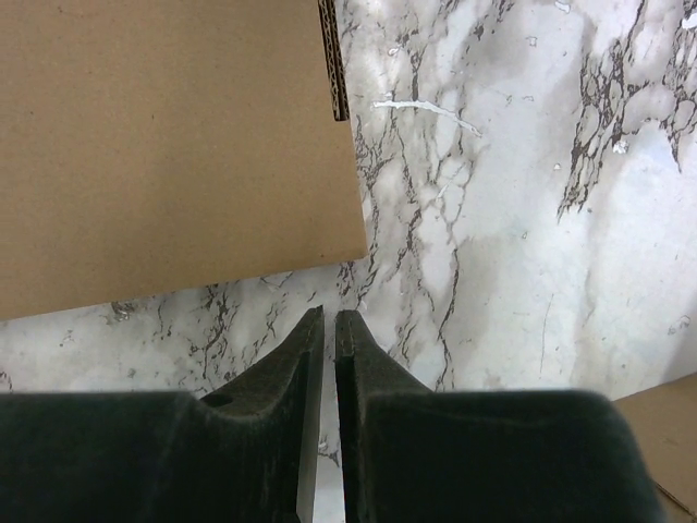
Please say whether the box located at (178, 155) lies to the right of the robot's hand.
No
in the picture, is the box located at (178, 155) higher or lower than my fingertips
Higher
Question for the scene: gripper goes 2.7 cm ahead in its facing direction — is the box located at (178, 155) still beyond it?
No
